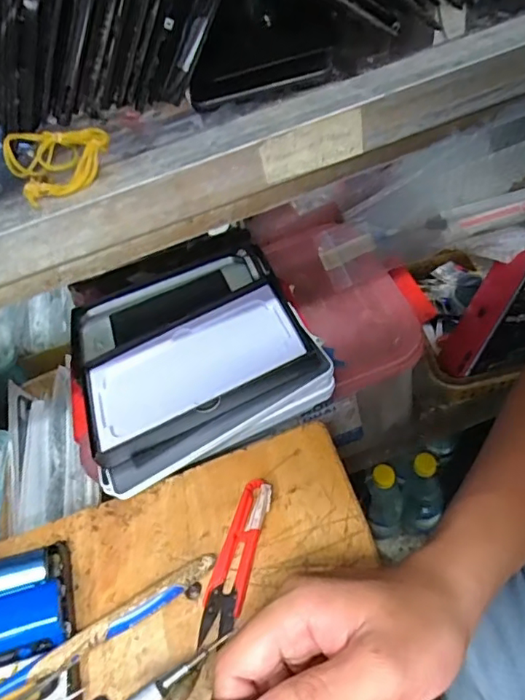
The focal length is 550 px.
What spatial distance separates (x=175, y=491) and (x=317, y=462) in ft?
0.342

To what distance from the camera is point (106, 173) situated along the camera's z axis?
255 millimetres

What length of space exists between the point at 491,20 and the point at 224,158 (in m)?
0.149

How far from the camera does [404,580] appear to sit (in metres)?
0.269

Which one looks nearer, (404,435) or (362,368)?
(362,368)

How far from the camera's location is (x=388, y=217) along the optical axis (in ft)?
1.786

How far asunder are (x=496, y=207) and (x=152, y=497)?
439mm

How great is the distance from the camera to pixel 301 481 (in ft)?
1.262

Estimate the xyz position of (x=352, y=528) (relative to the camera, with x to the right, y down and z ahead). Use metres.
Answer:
(0.058, 0.114, 0.357)

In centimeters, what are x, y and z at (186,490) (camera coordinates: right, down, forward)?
(-5.4, 10.0, 40.2)

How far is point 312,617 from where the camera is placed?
0.255 meters

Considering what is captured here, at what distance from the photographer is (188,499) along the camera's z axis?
39.8 cm

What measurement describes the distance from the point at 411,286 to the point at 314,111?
12.10 inches

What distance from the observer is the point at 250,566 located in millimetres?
356

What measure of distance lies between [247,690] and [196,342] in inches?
10.21

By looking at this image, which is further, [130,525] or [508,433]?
[130,525]

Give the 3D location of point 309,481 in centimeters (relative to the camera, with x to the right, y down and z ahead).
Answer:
(3.3, 9.0, 38.2)

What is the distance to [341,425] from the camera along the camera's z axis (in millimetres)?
519

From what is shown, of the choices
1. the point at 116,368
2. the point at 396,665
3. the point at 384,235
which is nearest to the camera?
the point at 396,665

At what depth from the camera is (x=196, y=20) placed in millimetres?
236

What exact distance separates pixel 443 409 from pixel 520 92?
38.7cm

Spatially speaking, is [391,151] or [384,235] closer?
[391,151]

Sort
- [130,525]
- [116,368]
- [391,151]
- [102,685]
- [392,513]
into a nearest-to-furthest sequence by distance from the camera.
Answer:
[391,151] < [102,685] < [130,525] < [116,368] < [392,513]
